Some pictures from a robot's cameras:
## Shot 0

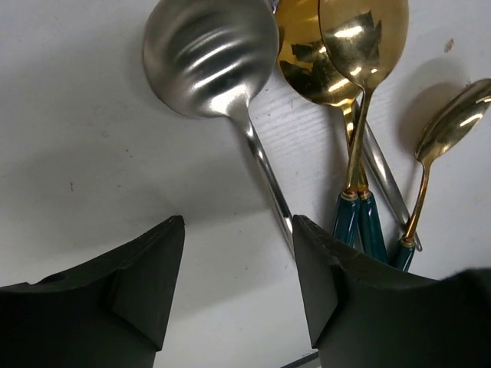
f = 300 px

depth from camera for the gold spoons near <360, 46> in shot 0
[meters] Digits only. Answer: 0.113
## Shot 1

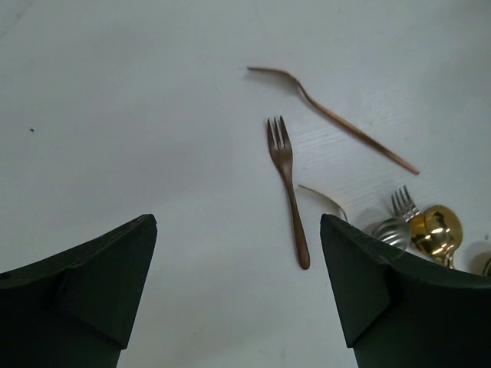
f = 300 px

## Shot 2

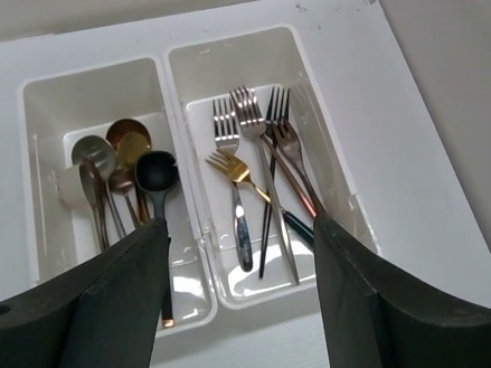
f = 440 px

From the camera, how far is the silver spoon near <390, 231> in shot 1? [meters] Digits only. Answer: 0.300
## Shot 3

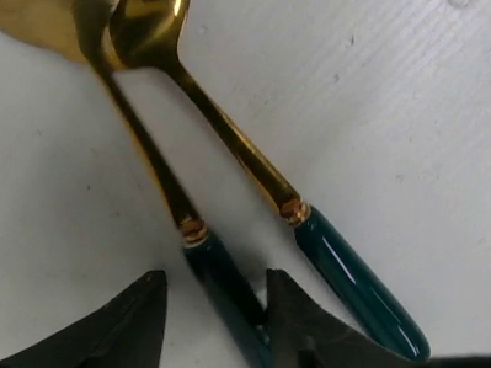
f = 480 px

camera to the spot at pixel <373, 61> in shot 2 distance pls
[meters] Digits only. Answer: 0.552
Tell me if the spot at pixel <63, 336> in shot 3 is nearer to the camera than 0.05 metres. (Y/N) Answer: N
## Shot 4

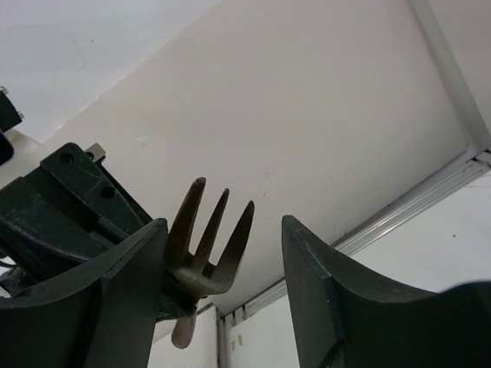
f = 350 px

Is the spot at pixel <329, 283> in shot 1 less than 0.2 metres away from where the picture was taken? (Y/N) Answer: N
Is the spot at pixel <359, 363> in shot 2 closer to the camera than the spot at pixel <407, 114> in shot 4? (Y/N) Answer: Y
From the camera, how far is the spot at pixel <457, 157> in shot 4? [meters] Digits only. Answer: 0.817
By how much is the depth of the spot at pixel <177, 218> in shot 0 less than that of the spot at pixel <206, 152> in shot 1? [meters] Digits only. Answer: 0.189
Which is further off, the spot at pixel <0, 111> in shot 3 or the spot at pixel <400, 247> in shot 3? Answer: spot at pixel <400, 247> in shot 3
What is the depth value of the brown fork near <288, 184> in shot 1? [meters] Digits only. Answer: 0.322
